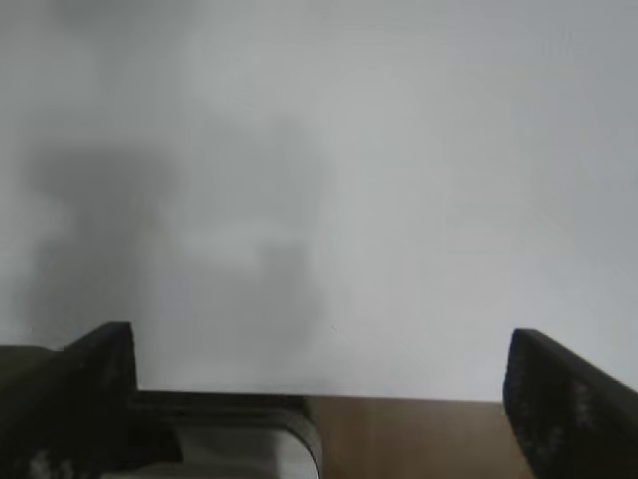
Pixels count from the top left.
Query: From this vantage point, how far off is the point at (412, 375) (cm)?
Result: roughly 28.4 cm
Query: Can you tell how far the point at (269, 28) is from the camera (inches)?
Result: roughly 12.5 in
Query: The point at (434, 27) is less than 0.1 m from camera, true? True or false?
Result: false
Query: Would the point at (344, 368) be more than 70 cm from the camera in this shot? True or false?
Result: false
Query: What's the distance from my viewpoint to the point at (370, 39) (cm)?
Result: roughly 31.4 cm
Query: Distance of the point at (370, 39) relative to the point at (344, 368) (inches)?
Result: roughly 7.8 in
